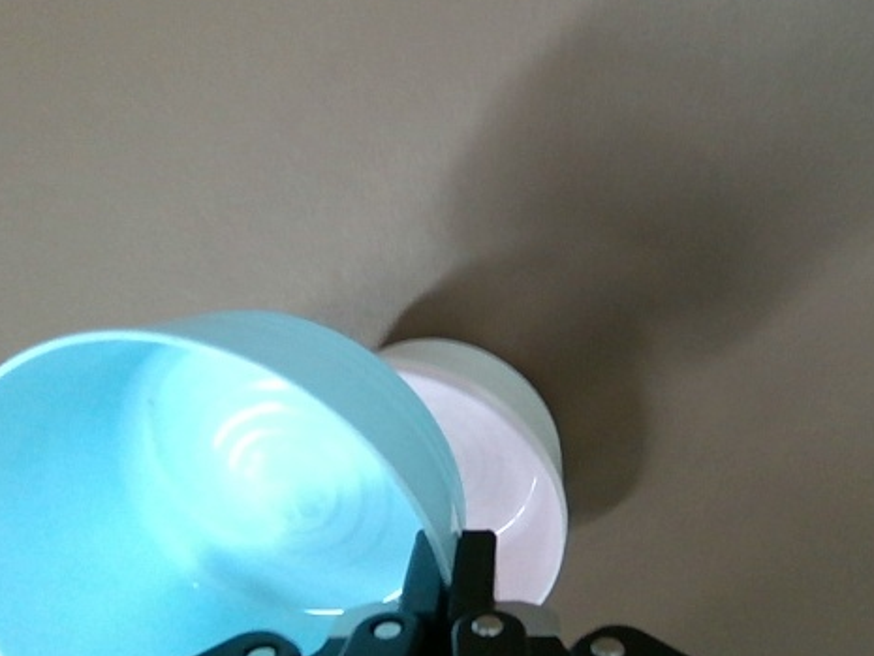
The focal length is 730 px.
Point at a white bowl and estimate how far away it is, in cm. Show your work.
Location: (463, 369)
Edges: (441, 338), (558, 572)
Apparent size = √((558 - 441)² + (572 - 338)²) = 262 px
Actual size ≈ 9.4 cm
Depth = focal length × actual size / apparent size = 730 × 9.4 / 262 = 26.2 cm
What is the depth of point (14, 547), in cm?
16.9
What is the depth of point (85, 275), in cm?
32.5
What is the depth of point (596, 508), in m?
0.30
